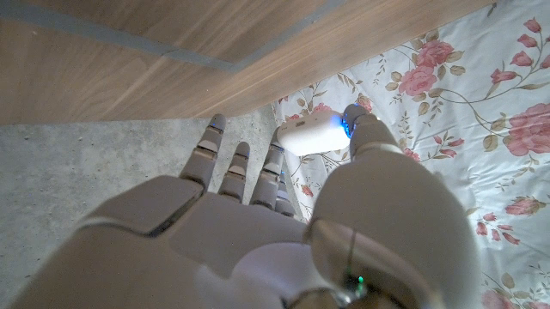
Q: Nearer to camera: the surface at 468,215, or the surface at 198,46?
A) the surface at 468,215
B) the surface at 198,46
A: B
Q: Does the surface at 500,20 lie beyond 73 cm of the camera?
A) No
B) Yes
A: A
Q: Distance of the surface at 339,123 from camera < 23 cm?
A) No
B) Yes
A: B
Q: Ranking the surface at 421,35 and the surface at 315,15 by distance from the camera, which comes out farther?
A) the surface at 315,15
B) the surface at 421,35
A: B
